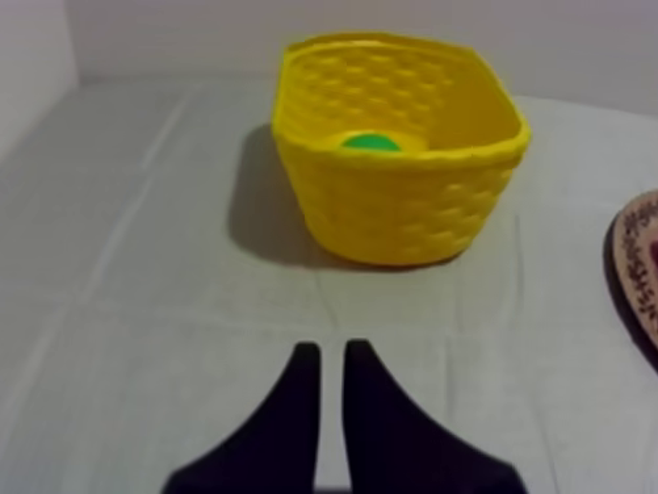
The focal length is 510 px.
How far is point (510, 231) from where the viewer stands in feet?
1.451

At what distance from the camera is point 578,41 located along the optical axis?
1.925ft

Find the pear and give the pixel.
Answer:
(371, 142)

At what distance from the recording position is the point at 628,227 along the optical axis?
428 millimetres

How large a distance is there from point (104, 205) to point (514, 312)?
38.3cm

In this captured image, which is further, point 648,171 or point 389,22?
point 389,22

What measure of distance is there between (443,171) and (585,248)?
0.200 meters

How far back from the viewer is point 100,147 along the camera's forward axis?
54.1 cm

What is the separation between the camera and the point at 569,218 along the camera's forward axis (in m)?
0.458

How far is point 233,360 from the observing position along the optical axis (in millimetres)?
336

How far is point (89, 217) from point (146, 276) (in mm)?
111

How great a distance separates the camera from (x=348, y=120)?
0.532 m

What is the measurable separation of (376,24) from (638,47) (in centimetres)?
37.5

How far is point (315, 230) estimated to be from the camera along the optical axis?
0.397 meters

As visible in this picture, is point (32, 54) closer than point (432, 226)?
No

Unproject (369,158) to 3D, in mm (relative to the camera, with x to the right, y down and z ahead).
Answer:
(25, -55, 314)

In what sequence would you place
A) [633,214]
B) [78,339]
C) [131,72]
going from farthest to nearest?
[131,72]
[633,214]
[78,339]

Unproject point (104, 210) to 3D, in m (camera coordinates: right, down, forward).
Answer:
(-0.216, -0.035, 0.456)
